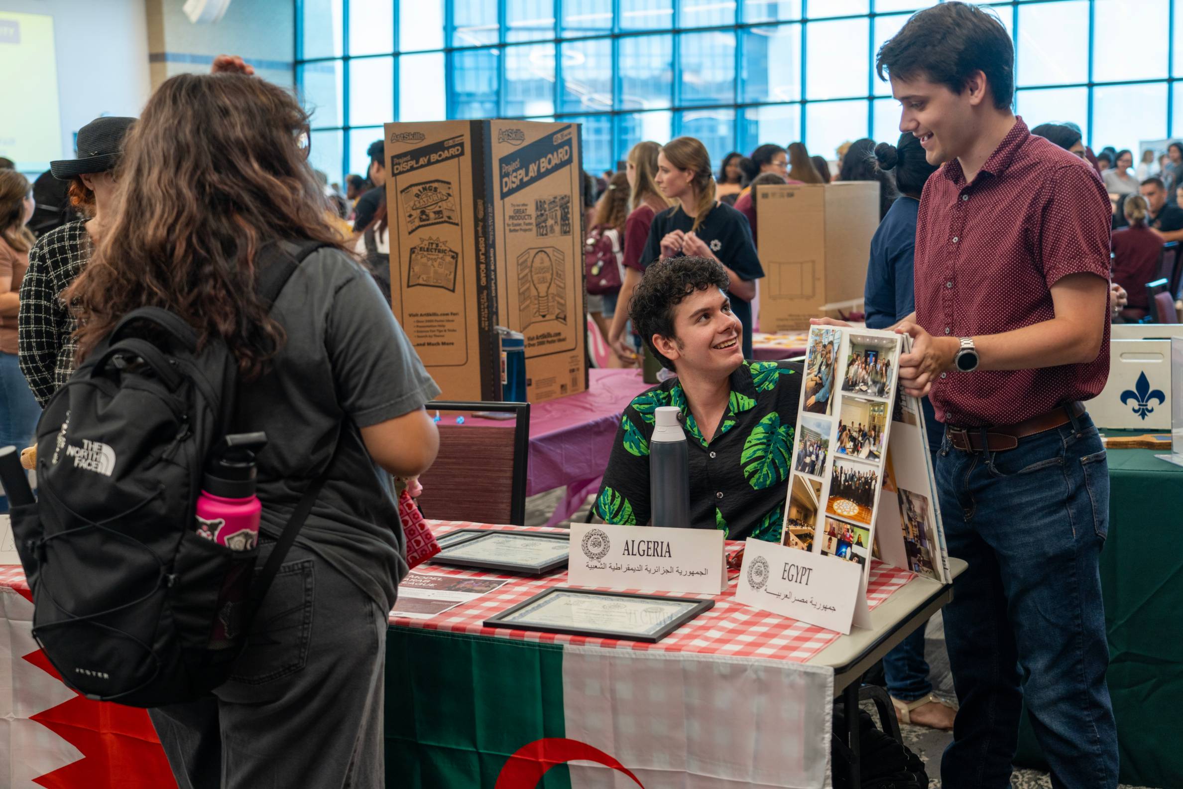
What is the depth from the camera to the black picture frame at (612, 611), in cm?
152.1
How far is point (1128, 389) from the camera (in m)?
2.492
